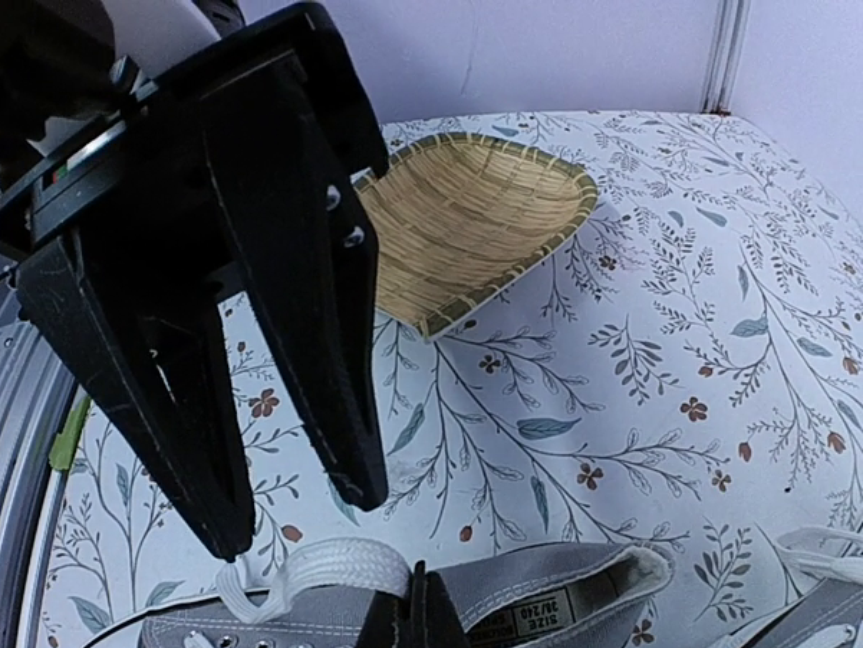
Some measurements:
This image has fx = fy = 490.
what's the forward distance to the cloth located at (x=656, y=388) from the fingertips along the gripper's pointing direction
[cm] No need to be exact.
About 16 cm.

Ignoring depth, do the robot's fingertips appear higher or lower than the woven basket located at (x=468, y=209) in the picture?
Lower.

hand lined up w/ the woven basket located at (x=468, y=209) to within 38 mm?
no

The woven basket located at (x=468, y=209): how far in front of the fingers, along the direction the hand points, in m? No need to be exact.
0.32 m.

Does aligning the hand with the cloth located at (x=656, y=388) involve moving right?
yes

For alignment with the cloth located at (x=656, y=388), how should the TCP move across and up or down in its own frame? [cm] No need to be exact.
Right: 14 cm; down: 5 cm.

